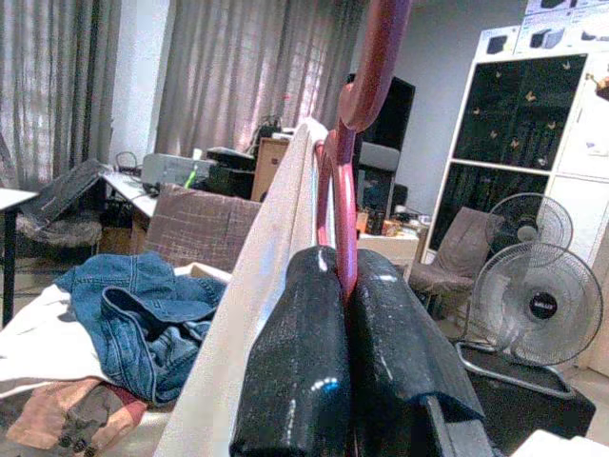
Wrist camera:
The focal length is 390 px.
The spot at 151,264 — depth? Give it in inches. A rough figure will do.
Answer: 26
The spot at 370,283 — depth? Give it in inches. A rough figure will do.
Answer: 3
The spot at 85,436 — depth? Give it in inches. A rough figure will do.
Answer: 16
